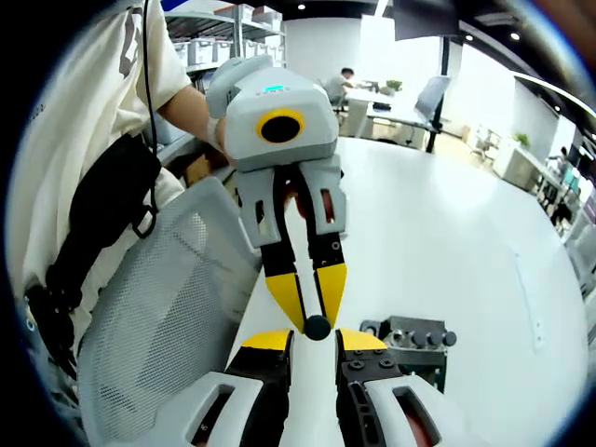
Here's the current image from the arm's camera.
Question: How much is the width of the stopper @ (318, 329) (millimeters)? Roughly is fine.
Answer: Close to 17 millimetres.

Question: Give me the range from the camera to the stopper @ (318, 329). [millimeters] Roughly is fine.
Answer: Somewhere near 118 millimetres.

